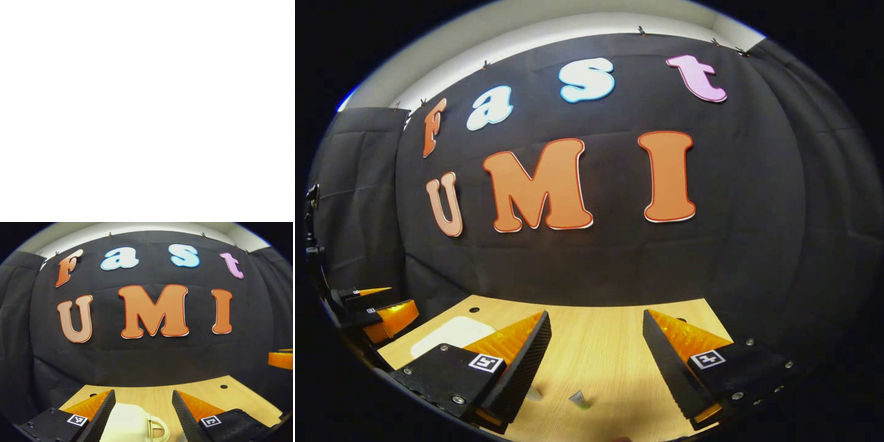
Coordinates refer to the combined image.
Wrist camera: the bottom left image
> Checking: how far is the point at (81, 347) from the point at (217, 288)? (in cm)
Approximately 97.3cm.
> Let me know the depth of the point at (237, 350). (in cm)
65.5cm or so.
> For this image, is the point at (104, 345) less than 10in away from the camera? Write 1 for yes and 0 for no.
0
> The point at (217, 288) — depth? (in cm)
I'd say 57.9cm.
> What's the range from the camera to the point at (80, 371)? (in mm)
The depth is 726mm.
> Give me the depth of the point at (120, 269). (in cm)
Approximately 58.0cm.
